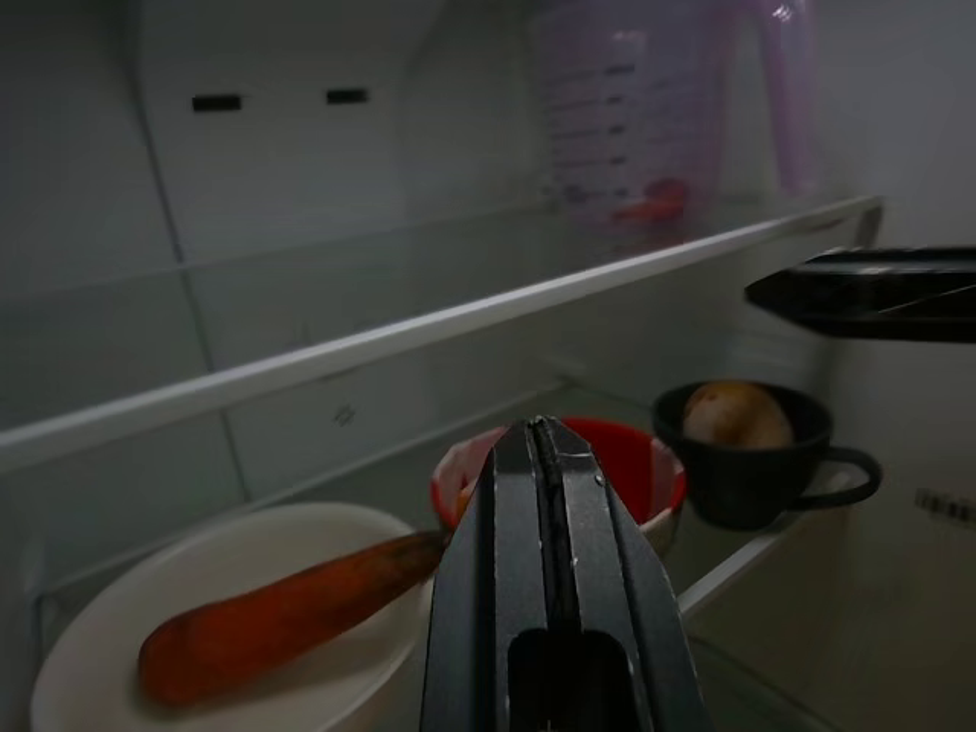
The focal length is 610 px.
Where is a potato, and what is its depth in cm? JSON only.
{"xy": [737, 412], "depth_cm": 35.7}
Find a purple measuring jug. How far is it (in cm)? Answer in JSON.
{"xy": [656, 121], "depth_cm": 30.0}
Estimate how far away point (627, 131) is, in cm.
30.2
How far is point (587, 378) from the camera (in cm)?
56.1
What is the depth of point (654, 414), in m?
0.37
